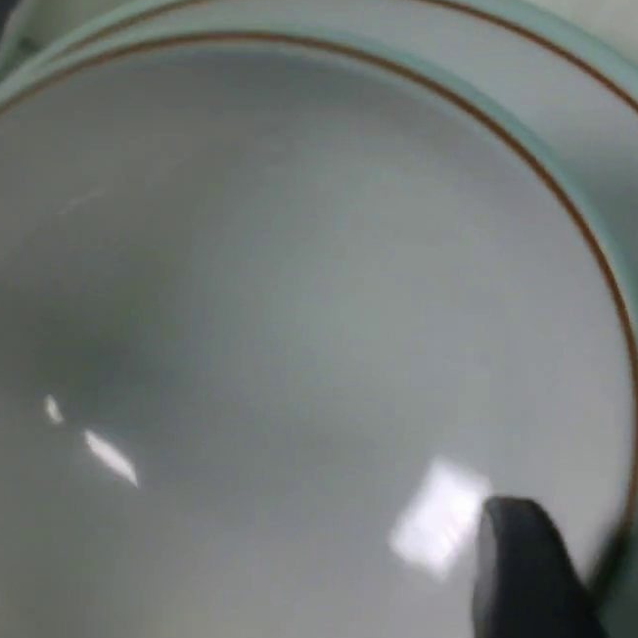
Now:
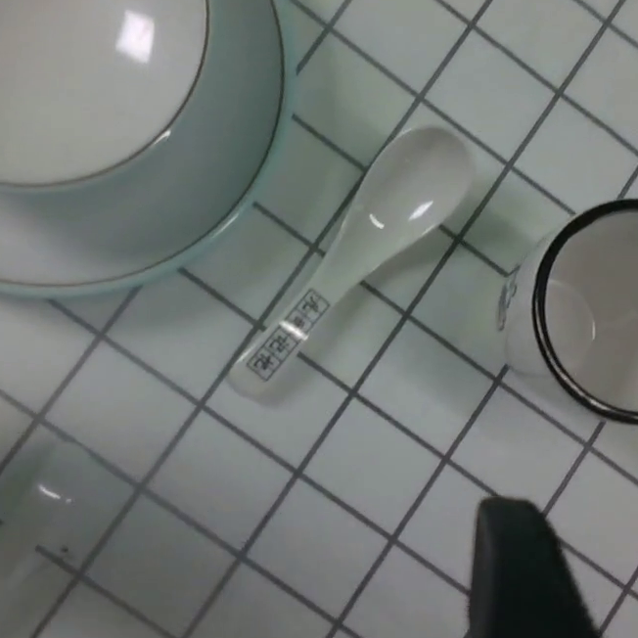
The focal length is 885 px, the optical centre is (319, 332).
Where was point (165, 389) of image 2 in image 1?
out of view
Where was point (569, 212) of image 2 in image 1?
out of view
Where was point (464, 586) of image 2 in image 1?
out of view
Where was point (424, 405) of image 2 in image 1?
out of view
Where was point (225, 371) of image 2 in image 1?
out of view
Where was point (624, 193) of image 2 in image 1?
out of view
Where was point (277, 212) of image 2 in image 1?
out of view
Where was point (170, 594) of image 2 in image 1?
out of view
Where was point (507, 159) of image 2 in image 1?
out of view
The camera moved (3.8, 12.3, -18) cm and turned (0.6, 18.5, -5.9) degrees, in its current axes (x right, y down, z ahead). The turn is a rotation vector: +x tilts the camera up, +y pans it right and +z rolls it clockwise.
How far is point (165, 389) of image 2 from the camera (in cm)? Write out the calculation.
Same point in image 1: out of view, so can't triangulate
Estimated depth ~ 35.1 cm
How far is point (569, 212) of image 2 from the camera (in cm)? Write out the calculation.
Same point in image 1: out of view, so can't triangulate
Estimated depth ~ 38.5 cm
